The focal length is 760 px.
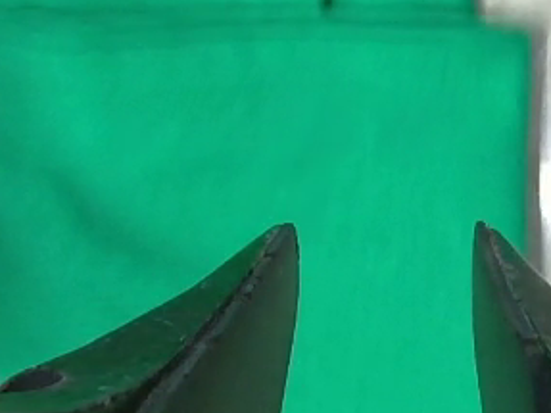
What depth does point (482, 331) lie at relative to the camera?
12.2 cm

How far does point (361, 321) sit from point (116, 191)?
4.04 inches

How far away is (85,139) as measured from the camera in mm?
285

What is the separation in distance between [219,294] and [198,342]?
0.018 m

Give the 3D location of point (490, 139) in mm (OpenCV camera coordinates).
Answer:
(60, -19, 205)

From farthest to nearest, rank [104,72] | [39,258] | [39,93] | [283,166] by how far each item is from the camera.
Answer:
[39,258]
[39,93]
[104,72]
[283,166]

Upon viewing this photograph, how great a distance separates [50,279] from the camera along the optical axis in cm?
31.6

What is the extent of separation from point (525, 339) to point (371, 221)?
0.149m

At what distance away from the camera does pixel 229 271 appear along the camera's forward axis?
121 mm

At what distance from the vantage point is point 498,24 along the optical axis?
0.197 metres

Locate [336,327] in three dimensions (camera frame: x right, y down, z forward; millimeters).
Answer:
(21, 40, 255)

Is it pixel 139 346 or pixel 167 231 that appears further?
pixel 167 231

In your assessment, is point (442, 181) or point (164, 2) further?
point (164, 2)

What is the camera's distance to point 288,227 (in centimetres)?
15.6

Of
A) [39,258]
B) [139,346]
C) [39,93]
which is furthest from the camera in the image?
[39,258]

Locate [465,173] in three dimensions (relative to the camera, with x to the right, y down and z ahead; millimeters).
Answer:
(55, -9, 213)

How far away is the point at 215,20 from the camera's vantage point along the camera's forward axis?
0.238 meters

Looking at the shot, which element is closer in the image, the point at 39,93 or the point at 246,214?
the point at 246,214

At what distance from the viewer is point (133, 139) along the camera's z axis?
273 mm

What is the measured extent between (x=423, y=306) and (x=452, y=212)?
0.113 feet

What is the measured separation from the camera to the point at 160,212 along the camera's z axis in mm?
279

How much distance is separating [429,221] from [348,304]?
4.3 centimetres

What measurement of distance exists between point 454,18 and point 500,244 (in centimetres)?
9.3
